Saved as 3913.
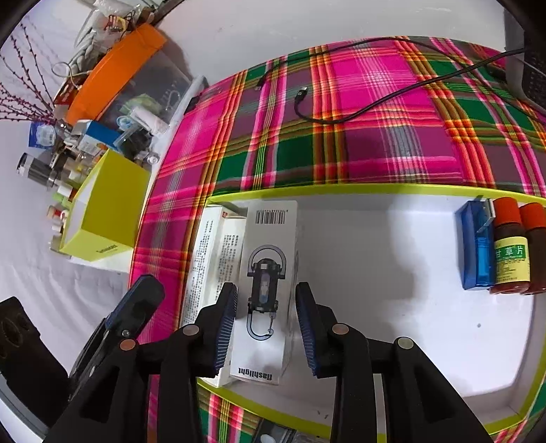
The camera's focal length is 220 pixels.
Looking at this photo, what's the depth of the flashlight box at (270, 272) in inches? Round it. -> 5 inches
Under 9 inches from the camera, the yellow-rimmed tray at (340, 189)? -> Yes
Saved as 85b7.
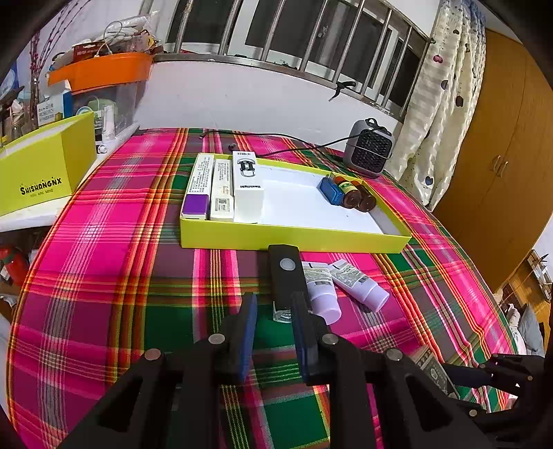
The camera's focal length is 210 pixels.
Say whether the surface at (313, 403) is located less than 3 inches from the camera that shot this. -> No
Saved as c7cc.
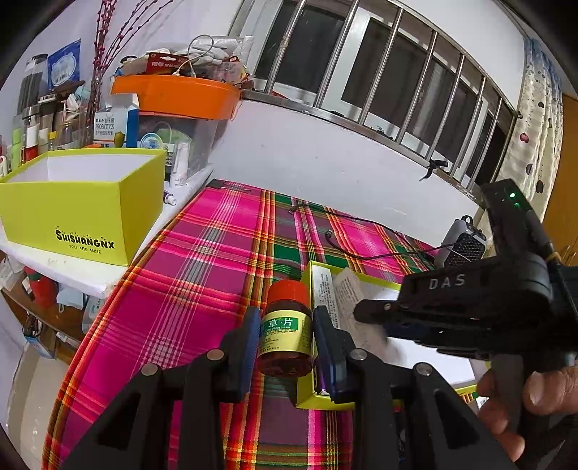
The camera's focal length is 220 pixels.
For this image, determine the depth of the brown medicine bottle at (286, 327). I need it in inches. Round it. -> 4 inches
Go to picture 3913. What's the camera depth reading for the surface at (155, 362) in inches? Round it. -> 2 inches
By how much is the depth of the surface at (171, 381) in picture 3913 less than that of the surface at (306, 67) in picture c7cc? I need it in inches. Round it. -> 18 inches
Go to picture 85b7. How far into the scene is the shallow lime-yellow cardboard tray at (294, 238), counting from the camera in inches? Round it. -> 8 inches
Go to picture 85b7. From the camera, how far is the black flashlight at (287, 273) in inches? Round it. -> 7 inches
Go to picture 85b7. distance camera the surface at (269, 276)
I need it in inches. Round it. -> 7 inches
